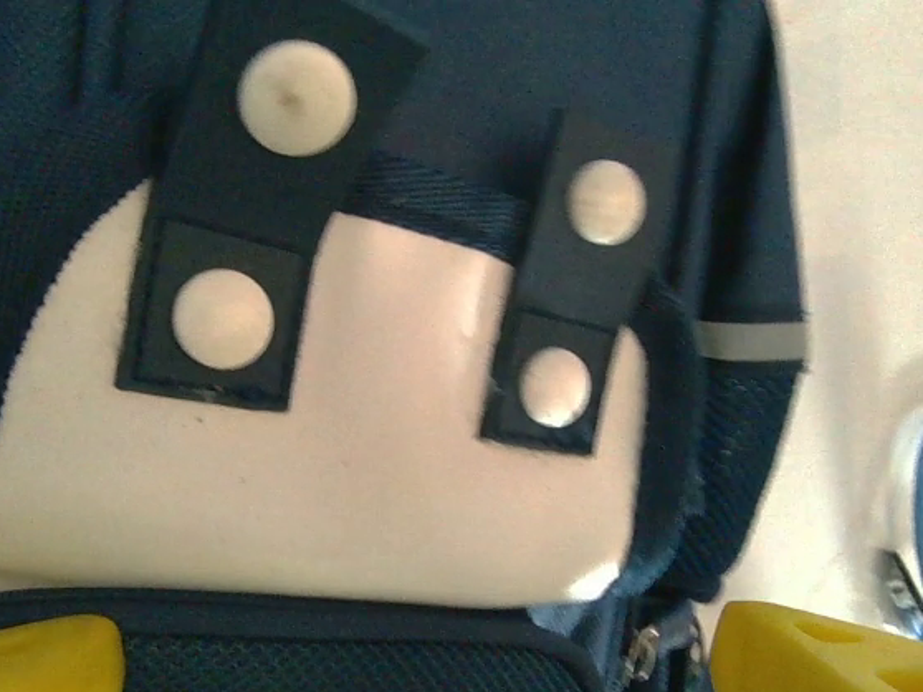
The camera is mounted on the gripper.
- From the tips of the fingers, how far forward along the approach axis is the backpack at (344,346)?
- Approximately 2.7 centimeters.
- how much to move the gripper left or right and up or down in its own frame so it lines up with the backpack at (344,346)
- Left: 1.0 centimeters and up: 3.4 centimeters.
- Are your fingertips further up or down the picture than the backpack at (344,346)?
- Down.
